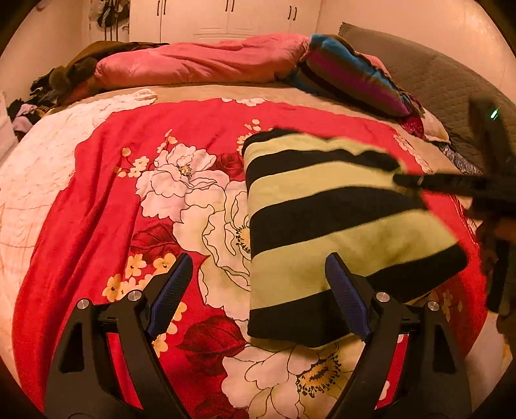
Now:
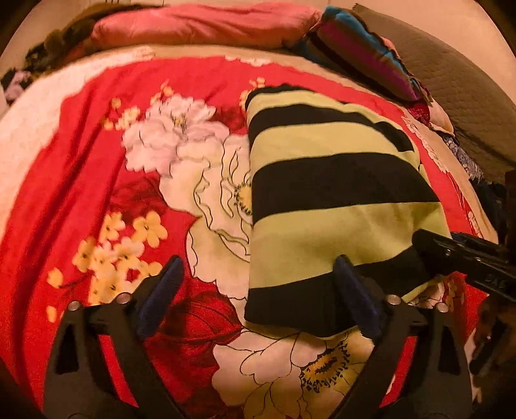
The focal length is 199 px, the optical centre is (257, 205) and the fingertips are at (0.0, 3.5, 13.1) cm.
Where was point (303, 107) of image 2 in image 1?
[291, 152]
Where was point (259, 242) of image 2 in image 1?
[257, 272]
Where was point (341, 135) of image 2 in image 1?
[323, 174]
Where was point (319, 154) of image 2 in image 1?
[304, 194]
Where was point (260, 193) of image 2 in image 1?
[256, 232]
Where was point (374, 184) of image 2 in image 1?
[354, 212]
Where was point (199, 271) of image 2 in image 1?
[210, 299]
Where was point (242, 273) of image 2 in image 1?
[244, 299]
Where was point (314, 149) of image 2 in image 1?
[301, 190]
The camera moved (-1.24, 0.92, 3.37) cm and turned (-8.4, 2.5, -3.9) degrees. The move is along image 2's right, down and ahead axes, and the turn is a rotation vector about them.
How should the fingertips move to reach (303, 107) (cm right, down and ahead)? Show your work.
Match in image 1: (291, 152)
Lens distortion: too large to triangulate
Depth ≈ 17.3 cm
Right of the camera ≈ 4.5 cm
Down from the camera ≈ -9.5 cm
From the fingertips = (right, down, depth) - fingertips = (4.5, -9.5, 17.3) - (0.0, 3.5, 13.1) = (4.5, -13.0, 4.2) cm
Would the fingertips close on that exact spot? no
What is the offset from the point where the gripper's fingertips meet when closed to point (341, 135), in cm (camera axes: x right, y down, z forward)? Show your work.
Match in image 1: (323, 174)
Lens distortion: too large to triangulate
Depth ≈ 14.4 cm
Right of the camera ≈ 6.7 cm
Down from the camera ≈ -5.7 cm
From the fingertips = (right, down, depth) - fingertips = (6.7, -5.7, 14.4) - (0.0, 3.5, 13.1) = (6.7, -9.2, 1.3) cm
Would the fingertips close on that exact spot? no
